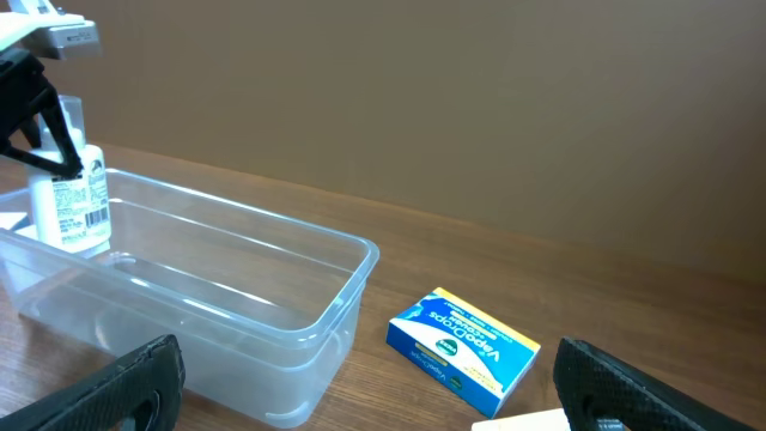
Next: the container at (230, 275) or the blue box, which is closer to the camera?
the blue box

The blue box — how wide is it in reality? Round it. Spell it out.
eleven centimetres

